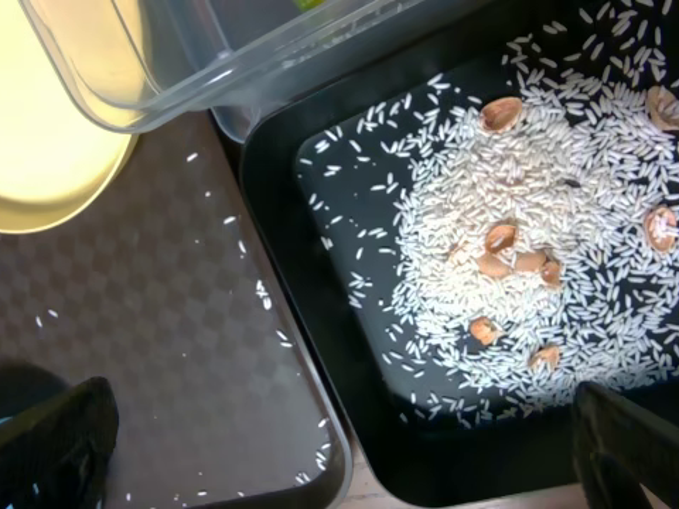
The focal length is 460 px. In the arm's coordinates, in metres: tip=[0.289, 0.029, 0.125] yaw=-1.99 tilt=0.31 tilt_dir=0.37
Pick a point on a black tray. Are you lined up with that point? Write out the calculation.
Black tray: pixel (443, 465)
Spot straight below the gripper: (399, 268)
Offset right in the image ≈ 0.026 m
Offset up in the image ≈ -0.095 m
Image right, in the arm's axes = (cos(yaw), sin(yaw)) = (cos(-1.99), sin(-1.99)) = (-0.407, -0.913)
Image up, in the arm's axes = (-sin(yaw), cos(yaw)) = (0.913, -0.407)
Move = offset right * image right + offset up * image up = 0.026 * (-0.407, -0.913) + (-0.095) * (0.913, -0.407) = (-0.097, 0.015) m
Target = tip + move = (0.289, 0.029) + (-0.097, 0.015) = (0.192, 0.044) m
Length of the move = sqrt((-0.097)^2 + 0.015^2) = 0.098 m
Lined up (within 0.02 m)? 0.098 >= 0.02, so no
